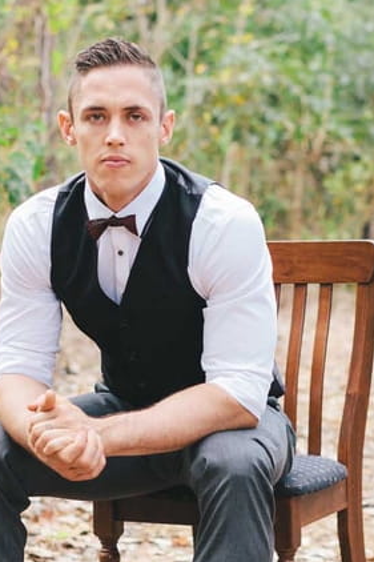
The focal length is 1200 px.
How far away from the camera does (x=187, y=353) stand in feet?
9.11

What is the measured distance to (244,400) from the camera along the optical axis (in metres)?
2.57

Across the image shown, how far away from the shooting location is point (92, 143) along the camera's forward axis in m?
2.74

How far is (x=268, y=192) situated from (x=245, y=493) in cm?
909

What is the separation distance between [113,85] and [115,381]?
0.71 m

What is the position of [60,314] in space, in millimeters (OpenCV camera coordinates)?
(-305, 82, 2895)

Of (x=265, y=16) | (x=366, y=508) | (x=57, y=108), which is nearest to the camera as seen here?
(x=366, y=508)

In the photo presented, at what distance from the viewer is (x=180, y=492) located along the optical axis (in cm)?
275

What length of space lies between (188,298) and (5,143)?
2.99 metres

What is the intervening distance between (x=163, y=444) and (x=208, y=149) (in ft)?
23.0

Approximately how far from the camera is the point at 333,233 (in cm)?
1163

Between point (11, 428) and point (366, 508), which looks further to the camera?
point (366, 508)

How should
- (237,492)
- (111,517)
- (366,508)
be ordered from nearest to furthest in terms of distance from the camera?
(237,492) → (111,517) → (366,508)

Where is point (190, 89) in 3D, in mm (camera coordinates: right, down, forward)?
(27, -1368, 8676)

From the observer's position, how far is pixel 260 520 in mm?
2477

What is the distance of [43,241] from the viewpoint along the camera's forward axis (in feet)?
9.12

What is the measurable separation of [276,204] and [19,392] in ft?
28.9

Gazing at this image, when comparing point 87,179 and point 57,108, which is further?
point 57,108

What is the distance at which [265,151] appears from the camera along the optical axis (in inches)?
416

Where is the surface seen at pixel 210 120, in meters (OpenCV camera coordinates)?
(0.18, -1.25, 9.41)

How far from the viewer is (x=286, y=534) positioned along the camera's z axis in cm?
273

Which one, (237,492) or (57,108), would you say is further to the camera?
(57,108)

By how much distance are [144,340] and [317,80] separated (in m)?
8.49
